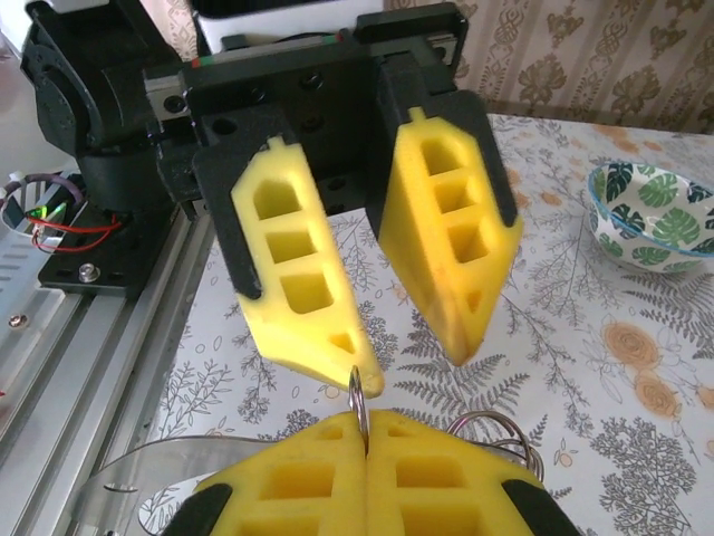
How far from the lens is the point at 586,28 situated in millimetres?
568

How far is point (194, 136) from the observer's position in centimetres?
13.3

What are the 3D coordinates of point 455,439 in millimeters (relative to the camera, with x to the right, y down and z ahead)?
(17, 30, 76)

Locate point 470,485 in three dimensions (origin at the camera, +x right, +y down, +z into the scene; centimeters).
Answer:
(1.6, 3.2, 6.4)

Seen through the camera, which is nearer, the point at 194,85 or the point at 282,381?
the point at 194,85

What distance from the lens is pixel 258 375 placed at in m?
0.27

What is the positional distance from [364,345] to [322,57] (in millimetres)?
77

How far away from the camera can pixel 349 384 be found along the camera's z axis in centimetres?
9.8

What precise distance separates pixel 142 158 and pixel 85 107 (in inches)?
2.07

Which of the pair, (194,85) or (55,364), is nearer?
(194,85)

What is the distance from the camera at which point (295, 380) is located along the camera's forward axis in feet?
0.90

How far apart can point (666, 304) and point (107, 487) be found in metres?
0.41

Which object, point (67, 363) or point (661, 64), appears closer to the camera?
point (67, 363)

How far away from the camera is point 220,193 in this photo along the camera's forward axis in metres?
0.10

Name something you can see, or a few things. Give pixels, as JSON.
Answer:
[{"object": "thin metal ring", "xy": [356, 393]}]

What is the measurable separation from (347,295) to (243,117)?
0.176ft

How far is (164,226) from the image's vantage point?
34.5 cm

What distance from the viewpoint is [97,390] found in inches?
10.15
